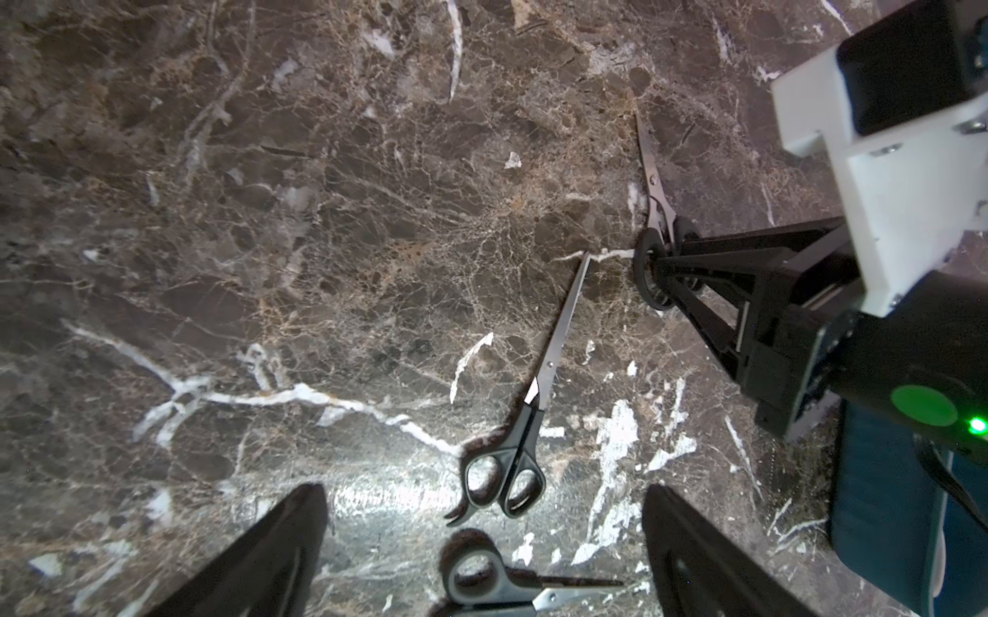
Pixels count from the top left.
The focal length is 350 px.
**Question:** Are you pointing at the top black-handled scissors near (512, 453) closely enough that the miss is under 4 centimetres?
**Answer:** No.

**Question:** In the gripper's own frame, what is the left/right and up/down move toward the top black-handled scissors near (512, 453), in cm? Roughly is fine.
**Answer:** 2 centimetres to the right, then 7 centimetres down.

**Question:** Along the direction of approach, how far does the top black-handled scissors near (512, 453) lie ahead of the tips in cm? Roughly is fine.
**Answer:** 8 centimetres.

